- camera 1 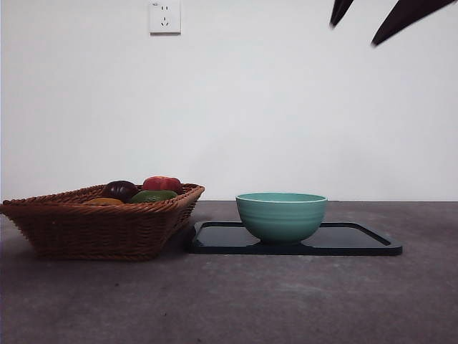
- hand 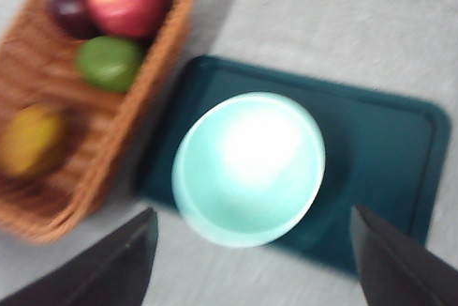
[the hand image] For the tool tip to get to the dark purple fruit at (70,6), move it 18.8 cm to the left, 2.1 cm up and 34.7 cm forward.
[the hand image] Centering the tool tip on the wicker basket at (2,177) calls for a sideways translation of 25.8 cm to the left.
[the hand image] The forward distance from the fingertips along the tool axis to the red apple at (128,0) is 32.3 cm.
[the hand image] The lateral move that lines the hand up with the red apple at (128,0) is 12.1 cm to the left.
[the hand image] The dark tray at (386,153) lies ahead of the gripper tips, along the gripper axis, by 23.0 cm.
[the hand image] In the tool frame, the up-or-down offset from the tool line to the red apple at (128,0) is 3.0 cm up.
